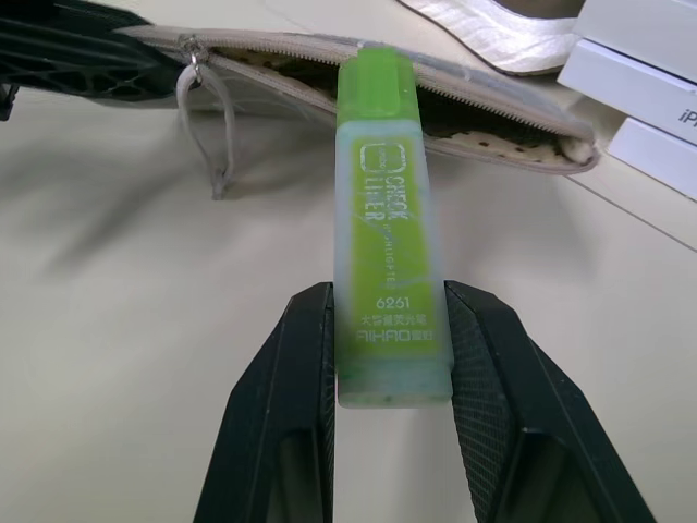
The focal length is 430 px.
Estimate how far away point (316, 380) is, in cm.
6.4
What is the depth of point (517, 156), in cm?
15.9
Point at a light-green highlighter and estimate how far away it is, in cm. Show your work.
Location: (384, 219)
Edge pixels: (335, 229), (431, 225)
Apparent size = √((431 - 335)² + (229 - 225)²) = 96 px
True size ≈ 2.2 cm
Depth = focal length × true size / apparent size = 430 × 2.2 / 96 = 9.9 cm
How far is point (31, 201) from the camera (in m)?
0.193
